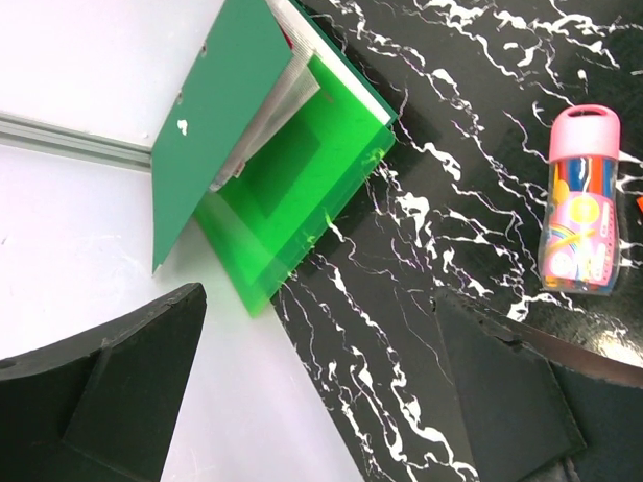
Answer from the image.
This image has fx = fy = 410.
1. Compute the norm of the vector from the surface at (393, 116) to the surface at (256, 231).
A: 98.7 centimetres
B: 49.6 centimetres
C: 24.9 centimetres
C
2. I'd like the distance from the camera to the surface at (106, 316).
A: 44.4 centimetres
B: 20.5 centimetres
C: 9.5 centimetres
A
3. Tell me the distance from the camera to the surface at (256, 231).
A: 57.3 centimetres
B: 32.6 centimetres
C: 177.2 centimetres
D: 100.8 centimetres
A
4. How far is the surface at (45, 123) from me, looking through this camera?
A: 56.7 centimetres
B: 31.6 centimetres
A
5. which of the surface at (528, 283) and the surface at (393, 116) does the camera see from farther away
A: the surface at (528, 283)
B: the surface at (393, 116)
B
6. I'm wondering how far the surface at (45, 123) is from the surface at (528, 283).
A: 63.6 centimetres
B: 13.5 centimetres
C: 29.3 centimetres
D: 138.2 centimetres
A
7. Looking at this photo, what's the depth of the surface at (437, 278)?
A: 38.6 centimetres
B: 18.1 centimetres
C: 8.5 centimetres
A
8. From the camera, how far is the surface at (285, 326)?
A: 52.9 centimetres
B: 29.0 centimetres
A
